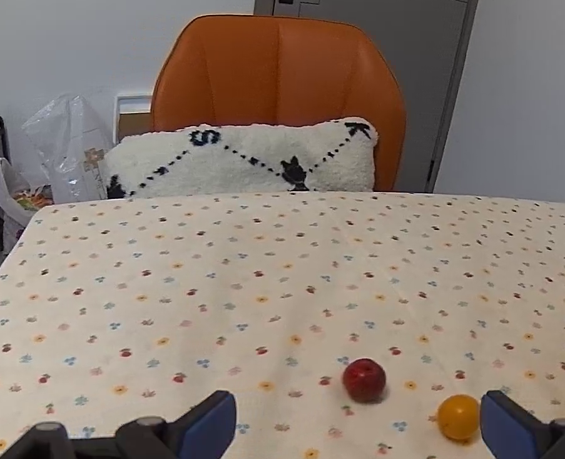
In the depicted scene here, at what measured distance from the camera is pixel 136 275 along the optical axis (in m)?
0.352

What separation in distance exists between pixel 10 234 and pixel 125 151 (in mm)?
1253

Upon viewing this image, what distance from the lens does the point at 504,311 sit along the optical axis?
34.0 cm

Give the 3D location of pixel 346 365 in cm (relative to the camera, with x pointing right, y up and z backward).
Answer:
(3.9, -8.5, -28.1)

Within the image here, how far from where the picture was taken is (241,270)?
14.55 inches

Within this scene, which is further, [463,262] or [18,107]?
[18,107]

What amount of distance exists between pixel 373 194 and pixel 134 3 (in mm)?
1487

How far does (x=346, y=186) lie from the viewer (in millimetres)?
827

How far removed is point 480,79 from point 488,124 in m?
0.210

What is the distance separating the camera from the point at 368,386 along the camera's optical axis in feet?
0.821

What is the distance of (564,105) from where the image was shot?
4.010ft

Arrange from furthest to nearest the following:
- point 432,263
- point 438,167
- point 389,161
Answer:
point 438,167 → point 389,161 → point 432,263

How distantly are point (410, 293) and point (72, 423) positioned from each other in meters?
0.262

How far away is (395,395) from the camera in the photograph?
0.851ft

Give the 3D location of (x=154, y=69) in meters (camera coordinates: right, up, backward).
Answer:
(-0.513, 0.625, -1.699)

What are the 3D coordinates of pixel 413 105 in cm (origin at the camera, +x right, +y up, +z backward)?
(55.2, 54.8, -192.2)

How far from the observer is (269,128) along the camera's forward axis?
31.96 inches

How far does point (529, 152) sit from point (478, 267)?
1.251m

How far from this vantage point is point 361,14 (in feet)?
5.559

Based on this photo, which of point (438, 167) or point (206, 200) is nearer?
point (206, 200)

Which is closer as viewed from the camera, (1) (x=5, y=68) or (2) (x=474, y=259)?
(2) (x=474, y=259)

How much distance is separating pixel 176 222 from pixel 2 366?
214 millimetres

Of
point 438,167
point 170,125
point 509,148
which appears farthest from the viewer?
point 438,167
